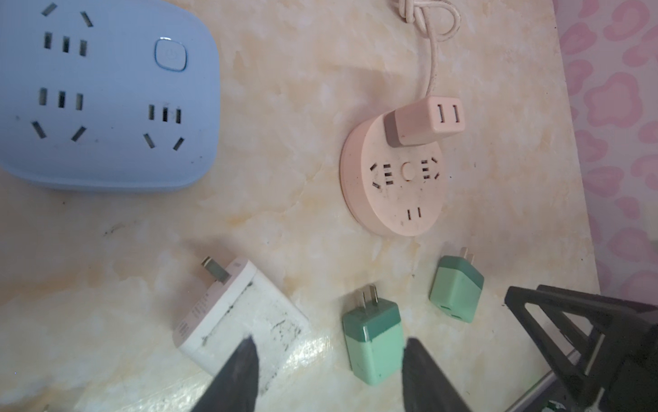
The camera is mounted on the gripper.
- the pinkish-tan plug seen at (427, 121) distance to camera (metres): 0.208
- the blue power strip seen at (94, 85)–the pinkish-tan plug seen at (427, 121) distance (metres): 0.192
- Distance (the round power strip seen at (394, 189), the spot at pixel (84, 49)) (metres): 0.206
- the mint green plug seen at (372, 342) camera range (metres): 0.224
